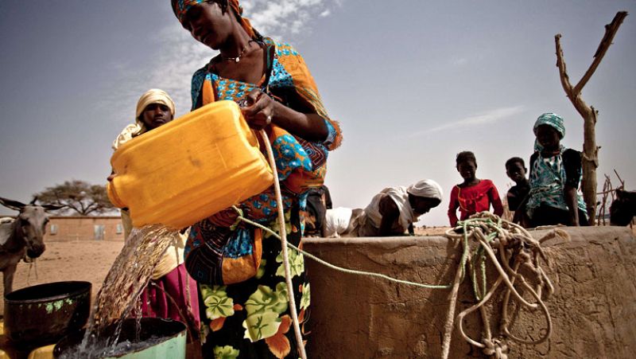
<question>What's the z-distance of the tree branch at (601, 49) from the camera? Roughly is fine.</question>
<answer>roughly 269cm</answer>
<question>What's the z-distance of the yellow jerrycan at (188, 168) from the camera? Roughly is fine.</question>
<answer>roughly 102cm</answer>
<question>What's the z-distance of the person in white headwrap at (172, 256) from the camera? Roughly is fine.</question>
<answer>roughly 220cm</answer>
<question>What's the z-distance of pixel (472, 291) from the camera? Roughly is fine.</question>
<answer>roughly 142cm</answer>
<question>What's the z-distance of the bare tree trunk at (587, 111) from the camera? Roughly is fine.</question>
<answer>roughly 278cm</answer>
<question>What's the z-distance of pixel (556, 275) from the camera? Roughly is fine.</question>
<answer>roughly 142cm</answer>
